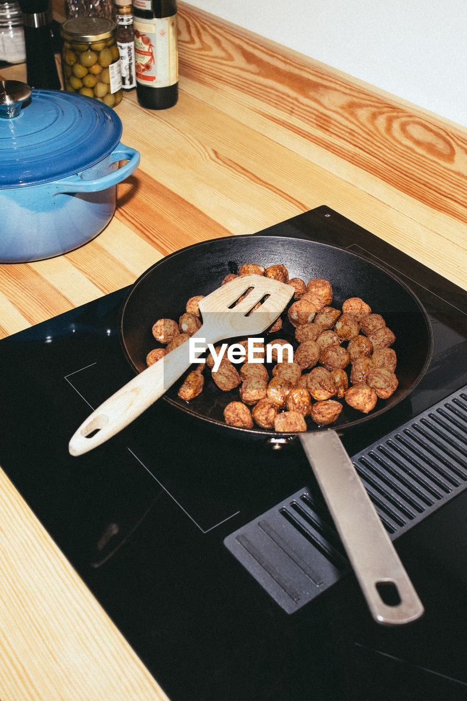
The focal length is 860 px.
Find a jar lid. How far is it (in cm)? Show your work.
Position in the image: (87, 29)
Endpoints: (61, 30), (115, 27)
Size in the image = √((115 − 61)² + (30 − 27)²) = 54 px
Actual size ≈ 7.0 cm
Depth = focal length × actual size ÷ size in the image = 860 × 7.0 ÷ 54 = 111.5 cm
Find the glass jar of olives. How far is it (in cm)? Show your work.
Position in the image: (92, 59)
Endpoints: (80, 17), (109, 107)
Size in the image = √((109 − 80)² + (107 − 17)²) = 95 px
Actual size ≈ 12.4 cm
Depth = focal length × actual size ÷ size in the image = 860 × 12.4 ÷ 95 = 112.3 cm
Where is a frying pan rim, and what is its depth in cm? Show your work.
Position in the image: (259, 430)
Endpoints: (119, 314), (427, 367)
Size in the image = √((427 − 119)² + (367 − 314)²) = 313 px
Actual size ≈ 24.9 cm
Depth = focal length × actual size ÷ size in the image = 860 × 24.9 ÷ 313 = 68.4 cm
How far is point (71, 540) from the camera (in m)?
0.678
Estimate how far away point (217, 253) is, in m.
0.885
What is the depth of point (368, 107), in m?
1.064
